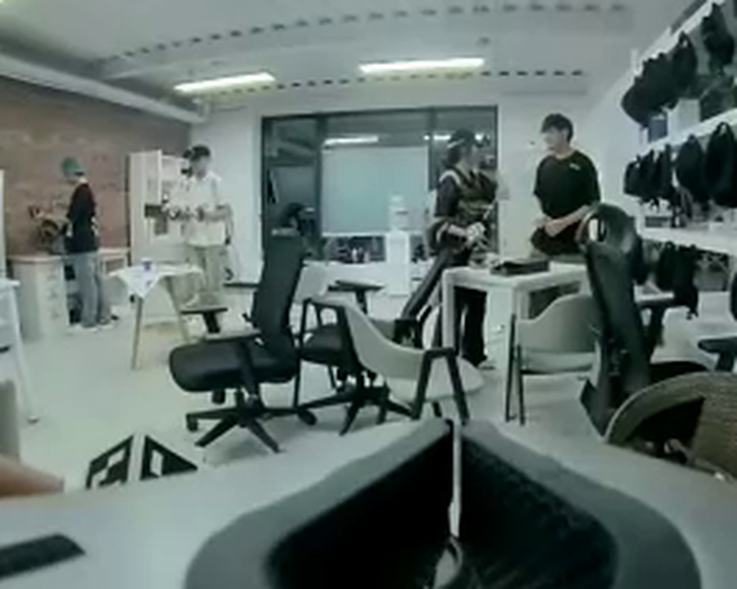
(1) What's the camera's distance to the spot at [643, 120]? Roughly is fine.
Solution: 164 cm.
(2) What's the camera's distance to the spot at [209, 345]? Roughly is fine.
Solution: 204 cm.
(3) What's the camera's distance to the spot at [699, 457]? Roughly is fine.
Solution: 94 cm.
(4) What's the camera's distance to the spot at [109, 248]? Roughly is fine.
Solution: 474 cm.
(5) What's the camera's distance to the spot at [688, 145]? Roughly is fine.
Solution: 116 cm.
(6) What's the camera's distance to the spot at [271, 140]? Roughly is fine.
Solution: 466 cm.
